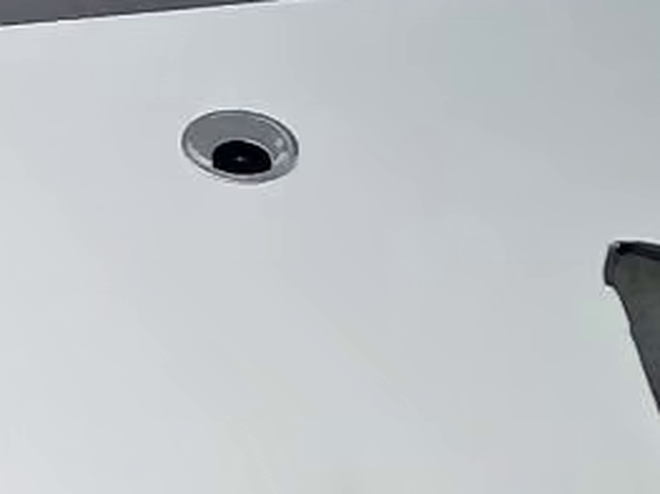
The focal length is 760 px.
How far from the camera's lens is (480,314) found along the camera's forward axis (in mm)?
342

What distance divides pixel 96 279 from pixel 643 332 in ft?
0.870

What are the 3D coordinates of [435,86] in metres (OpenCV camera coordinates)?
(0.065, -0.100, 0.478)

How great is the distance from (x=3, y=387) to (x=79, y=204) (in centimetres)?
10.5

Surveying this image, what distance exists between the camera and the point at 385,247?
0.365m

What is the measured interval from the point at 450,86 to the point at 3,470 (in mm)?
343

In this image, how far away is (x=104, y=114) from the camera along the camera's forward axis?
0.405m

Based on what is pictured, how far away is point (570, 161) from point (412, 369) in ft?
0.629

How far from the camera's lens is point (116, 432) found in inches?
10.62

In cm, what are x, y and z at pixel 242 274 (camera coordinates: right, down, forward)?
(-4.0, 1.2, 33.8)

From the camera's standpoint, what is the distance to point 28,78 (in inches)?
16.43

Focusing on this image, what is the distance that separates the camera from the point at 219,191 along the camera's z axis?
37.5 cm

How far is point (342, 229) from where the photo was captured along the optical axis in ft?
1.210

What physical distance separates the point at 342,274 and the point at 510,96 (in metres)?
0.202

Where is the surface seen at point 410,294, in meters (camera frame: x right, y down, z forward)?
(0.036, 0.022, 0.345)

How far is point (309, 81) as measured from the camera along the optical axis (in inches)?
18.04

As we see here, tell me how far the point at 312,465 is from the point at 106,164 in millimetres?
191

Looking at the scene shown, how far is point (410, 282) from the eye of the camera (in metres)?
0.350
